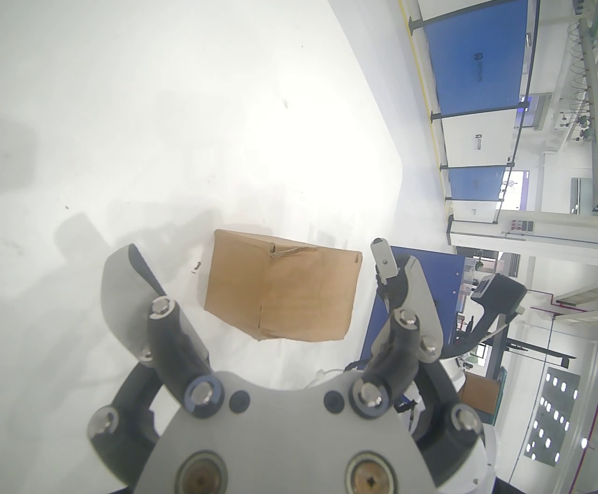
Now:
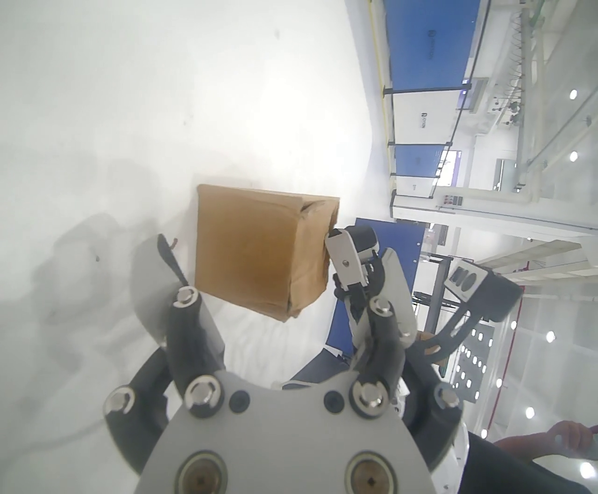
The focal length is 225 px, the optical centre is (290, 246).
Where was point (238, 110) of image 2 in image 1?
[249, 171]
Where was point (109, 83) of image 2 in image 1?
[154, 170]
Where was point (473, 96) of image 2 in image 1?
[537, 112]
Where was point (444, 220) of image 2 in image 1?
[512, 248]
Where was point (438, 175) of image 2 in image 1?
[501, 198]
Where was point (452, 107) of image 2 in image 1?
[510, 126]
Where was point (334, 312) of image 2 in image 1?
[365, 344]
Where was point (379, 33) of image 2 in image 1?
[422, 63]
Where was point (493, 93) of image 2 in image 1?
[559, 108]
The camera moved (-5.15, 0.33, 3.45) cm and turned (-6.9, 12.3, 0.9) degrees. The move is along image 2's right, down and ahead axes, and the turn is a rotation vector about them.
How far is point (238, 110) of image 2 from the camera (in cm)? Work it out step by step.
In image 1: (249, 171)
Lens distortion: small
Without the rotation = (249, 171) rotated by (6.9, -12.3, -0.9) degrees = (191, 134)
Disparity in x = 191 - 238 = -47 px
Pixels from centre = 191 - 290 = -99 px
Depth = (focal length · move right - pixels from centre · move ahead) / disparity = (225 · (-5.15) - (-99) · 3.45) / (-47) = (-1158.75 - (-341.55)) / (-47) = -817.2 / (-47) = 17.4 cm
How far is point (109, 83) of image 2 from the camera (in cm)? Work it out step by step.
In image 1: (154, 170)
Lens distortion: too large to triangulate
Estimated depth ≈ 9.9 cm
